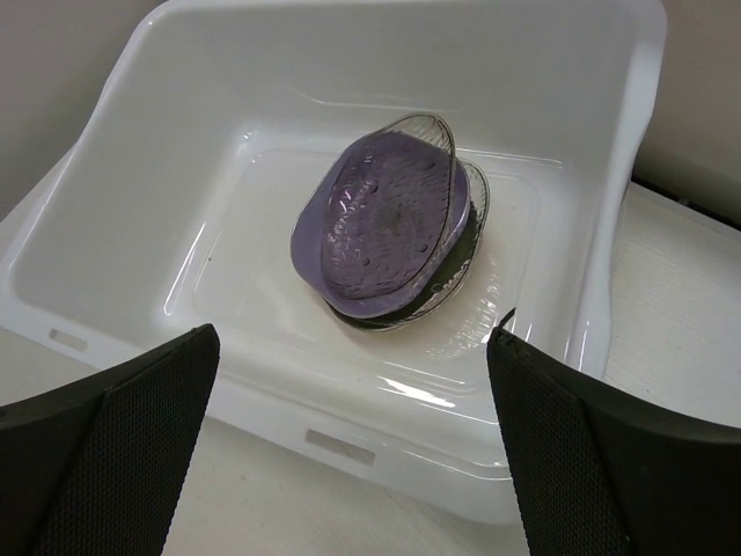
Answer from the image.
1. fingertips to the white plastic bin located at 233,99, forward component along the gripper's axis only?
37.4 cm
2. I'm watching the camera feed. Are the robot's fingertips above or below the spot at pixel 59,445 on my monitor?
above
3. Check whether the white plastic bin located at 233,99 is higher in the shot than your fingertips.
yes
